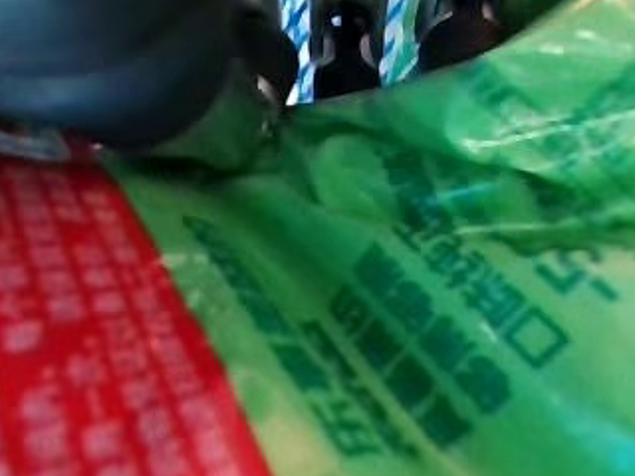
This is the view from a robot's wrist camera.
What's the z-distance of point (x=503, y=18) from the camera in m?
0.118 m
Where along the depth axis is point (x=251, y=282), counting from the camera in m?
0.071 m
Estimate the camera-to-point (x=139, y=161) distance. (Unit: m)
0.079 m
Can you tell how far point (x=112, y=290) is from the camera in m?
0.063 m
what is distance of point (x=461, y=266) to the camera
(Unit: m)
0.079 m
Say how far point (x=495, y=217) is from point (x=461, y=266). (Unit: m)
0.010 m
